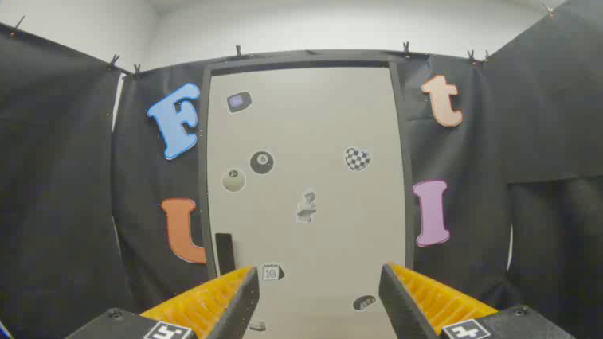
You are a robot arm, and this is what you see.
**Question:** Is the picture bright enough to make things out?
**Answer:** Yes, the scene is lit well enough to see the panel and the letters clearly.

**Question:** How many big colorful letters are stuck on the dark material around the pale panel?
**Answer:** There are four big letters.

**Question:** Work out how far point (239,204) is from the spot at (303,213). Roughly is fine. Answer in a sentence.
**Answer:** In the real scene, point (239,204) and the spot at (303,213) are separated by 10 centimeters, point to point.

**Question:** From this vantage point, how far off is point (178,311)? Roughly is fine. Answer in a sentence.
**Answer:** Point (178,311) has a depth from the camera of 8 centimeters.

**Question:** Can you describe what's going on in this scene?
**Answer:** A gripper with yellow-orange ridged fingers is facing a pale panel with a dark frame, dotted with small stickers or magnets. Black sheeting hangs around the panel, held up by clips and decorated with large colorful letters, and a white wall shows above it.

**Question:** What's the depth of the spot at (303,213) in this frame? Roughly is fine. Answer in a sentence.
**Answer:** Judging by eye, the spot at (303,213) is 39 centimeters from the camera.

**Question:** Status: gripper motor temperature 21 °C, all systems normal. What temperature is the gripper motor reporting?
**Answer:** The gripper motor is reporting 21 °C.

